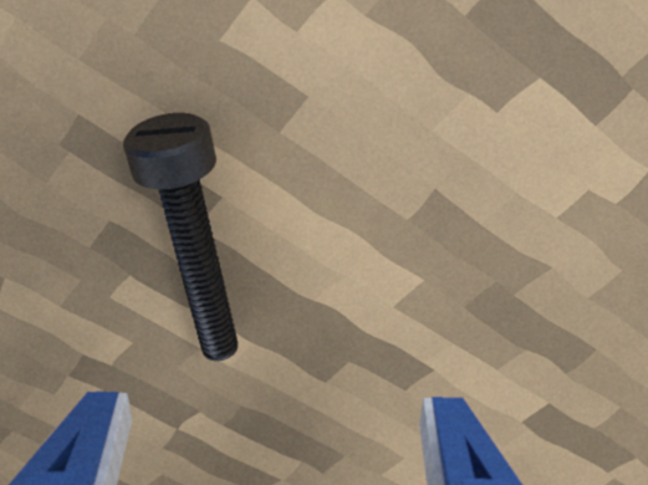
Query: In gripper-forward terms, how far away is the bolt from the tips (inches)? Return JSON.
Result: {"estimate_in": 1.5}
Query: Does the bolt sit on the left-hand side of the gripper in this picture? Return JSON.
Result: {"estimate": true}
